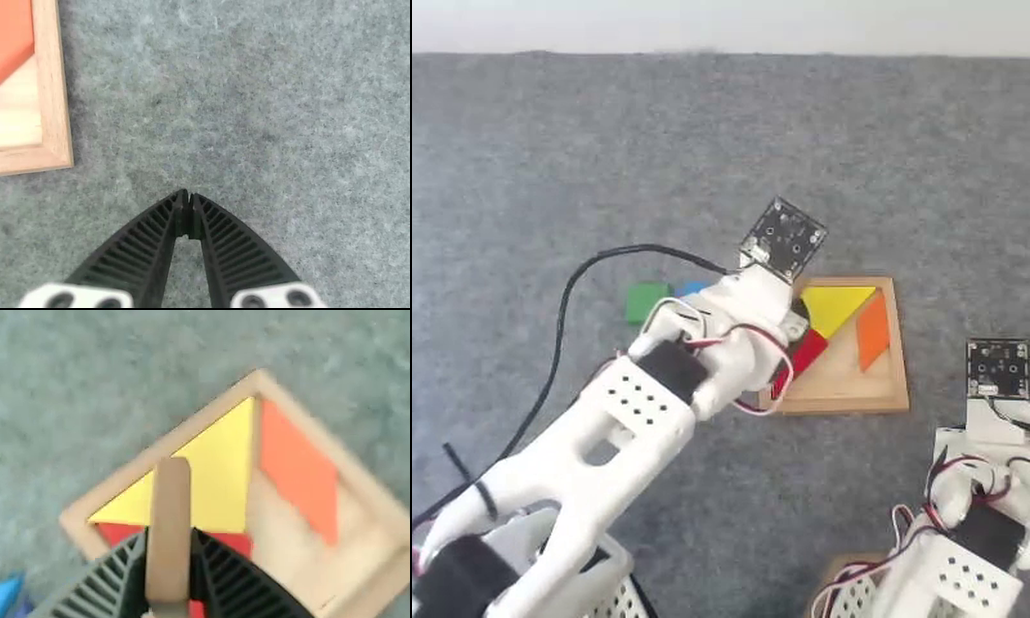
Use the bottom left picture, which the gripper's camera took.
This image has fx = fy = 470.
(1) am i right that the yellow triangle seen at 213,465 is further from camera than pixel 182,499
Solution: yes
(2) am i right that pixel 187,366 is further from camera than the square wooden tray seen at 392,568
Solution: yes
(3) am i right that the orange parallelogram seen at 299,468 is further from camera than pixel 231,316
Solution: no
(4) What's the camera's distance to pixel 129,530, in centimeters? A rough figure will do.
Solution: It's roughly 20 centimeters from the lens.
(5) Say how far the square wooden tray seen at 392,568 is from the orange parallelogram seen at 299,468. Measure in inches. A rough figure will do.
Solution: They're about 2 inches apart.
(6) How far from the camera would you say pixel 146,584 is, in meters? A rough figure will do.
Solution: Roughly 0.11 meters from the viewpoint.
